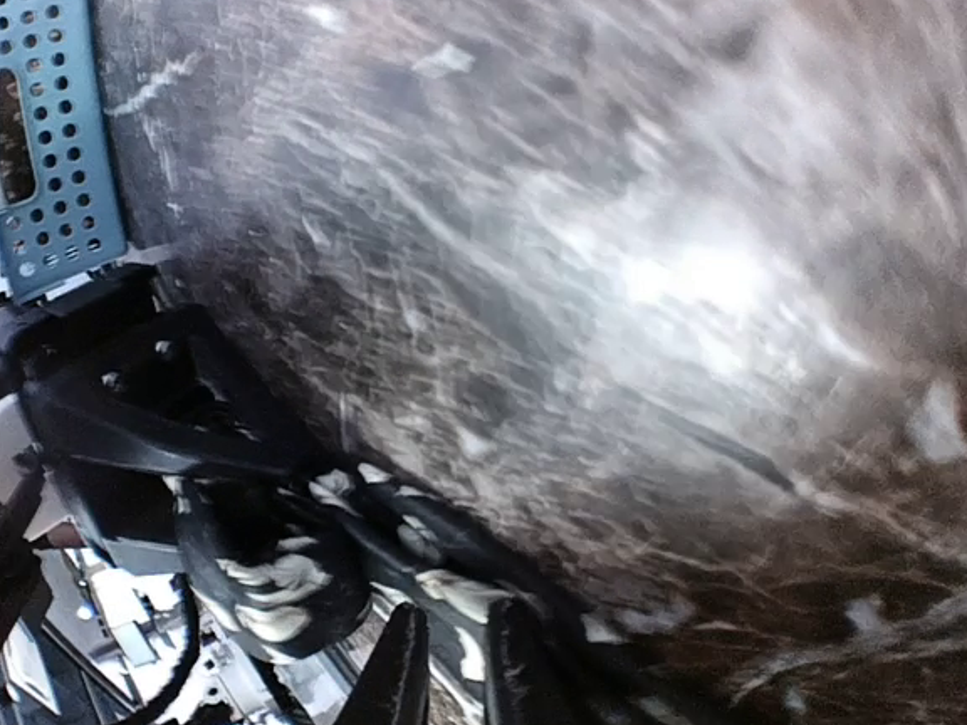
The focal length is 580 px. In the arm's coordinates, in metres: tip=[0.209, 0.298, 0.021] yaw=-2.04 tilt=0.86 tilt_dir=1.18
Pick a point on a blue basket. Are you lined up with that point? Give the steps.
Blue basket: pixel (20, 19)
Where the gripper would land if it went straight down: (496, 598)
Error right in the picture ≈ -0.333 m
Error up in the picture ≈ 0.139 m
Picture right, in the arm's axes = (cos(yaw), sin(yaw)) = (cos(-2.04), sin(-2.04)) = (-0.452, -0.892)
Picture up, in the arm's axes = (-sin(yaw), cos(yaw)) = (0.892, -0.452)
Move = error right · picture right + error up · picture up = -0.333 · (-0.452, -0.892) + 0.139 · (0.892, -0.452) = (0.275, 0.234) m
Goal = tip + move = (0.209, 0.298) + (0.275, 0.234) = (0.484, 0.532) m
Distance to move = √(0.275² + 0.234²) = 0.361 m
Lined up (within 0.02 m)? 0.361 ≥ 0.02, so no
